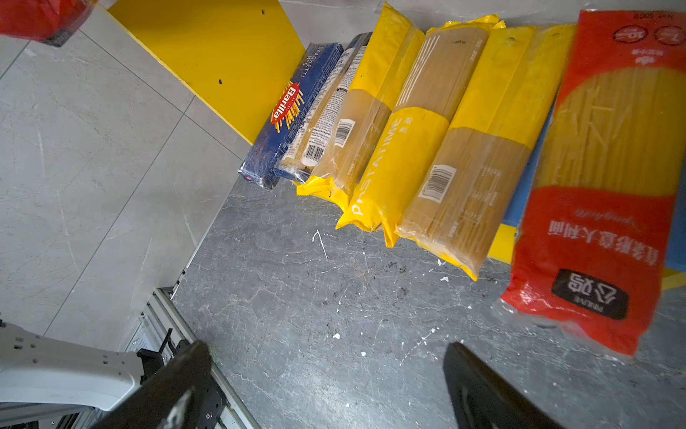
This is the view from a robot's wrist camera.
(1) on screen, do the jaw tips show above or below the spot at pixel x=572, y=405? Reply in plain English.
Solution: The jaw tips appear above the spot at pixel x=572, y=405 in the image.
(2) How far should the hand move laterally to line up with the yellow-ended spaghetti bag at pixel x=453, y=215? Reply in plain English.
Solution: Best guess: 12 cm right.
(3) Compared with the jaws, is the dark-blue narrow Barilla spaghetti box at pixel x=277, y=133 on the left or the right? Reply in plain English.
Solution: Going by the photo, left.
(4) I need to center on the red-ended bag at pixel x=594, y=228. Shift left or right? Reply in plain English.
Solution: Right.
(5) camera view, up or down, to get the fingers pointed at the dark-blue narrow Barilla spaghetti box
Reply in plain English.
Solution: The gripper should go up.
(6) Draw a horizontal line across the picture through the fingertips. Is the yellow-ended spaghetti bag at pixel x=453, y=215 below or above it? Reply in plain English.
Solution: The yellow-ended spaghetti bag at pixel x=453, y=215 appears above the fingertips in the picture.
